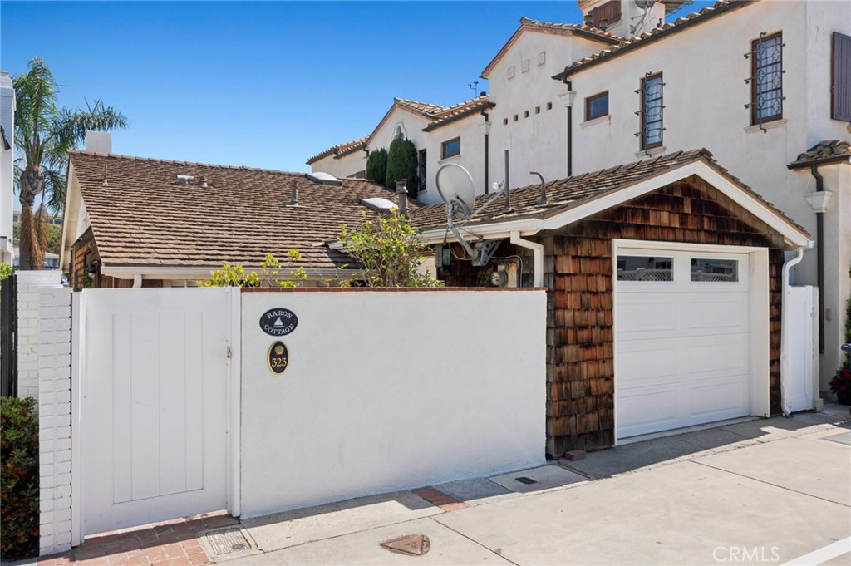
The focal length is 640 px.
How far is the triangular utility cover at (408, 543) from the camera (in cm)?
409.6
